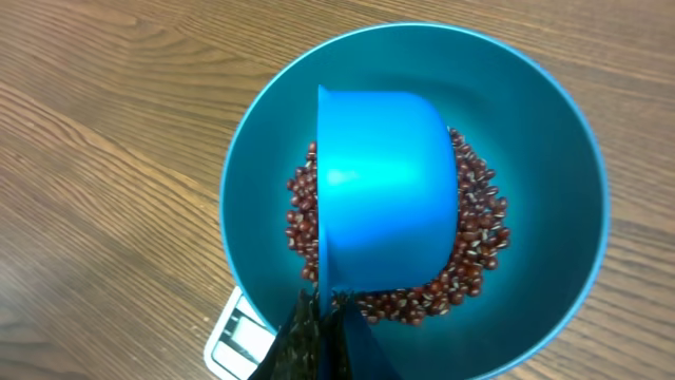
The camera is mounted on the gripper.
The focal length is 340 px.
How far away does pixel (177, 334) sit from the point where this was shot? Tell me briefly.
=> From where the picture was taken, pixel (177, 334) is about 9.9 in away.
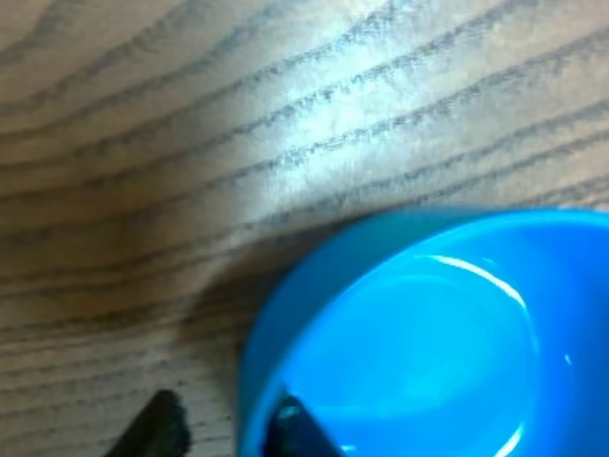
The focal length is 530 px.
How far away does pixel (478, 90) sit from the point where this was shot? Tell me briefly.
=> From where the picture was taken, pixel (478, 90) is about 4.7 in away.
